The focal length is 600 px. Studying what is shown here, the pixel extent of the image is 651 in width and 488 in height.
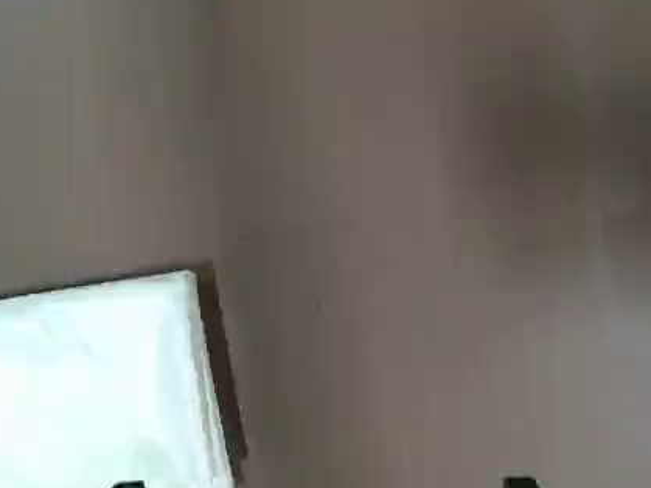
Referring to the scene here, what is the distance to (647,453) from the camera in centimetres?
59.3

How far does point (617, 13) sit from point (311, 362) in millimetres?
475

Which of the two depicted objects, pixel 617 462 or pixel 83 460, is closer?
pixel 617 462

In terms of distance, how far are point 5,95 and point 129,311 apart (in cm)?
26.0

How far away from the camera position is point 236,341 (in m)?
0.632

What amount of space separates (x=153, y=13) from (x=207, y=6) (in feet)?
0.186

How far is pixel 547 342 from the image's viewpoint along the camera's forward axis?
0.603 meters

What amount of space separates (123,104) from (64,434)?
350mm

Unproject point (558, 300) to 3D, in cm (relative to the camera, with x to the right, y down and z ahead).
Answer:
(24.0, 5.8, 60.2)

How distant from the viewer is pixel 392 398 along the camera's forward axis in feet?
2.020

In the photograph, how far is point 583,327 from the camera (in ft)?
1.968

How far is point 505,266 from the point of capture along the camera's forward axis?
0.607m

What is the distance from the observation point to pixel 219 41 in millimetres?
632

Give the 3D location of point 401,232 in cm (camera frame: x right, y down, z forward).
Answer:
(7.9, -1.2, 61.6)

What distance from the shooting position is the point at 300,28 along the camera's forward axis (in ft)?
2.054

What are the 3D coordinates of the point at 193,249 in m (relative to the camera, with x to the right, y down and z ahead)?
(-0.136, 0.006, 0.635)

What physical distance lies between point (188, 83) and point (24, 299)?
0.928 ft

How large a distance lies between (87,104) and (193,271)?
0.667 feet

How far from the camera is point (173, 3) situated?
2.089ft
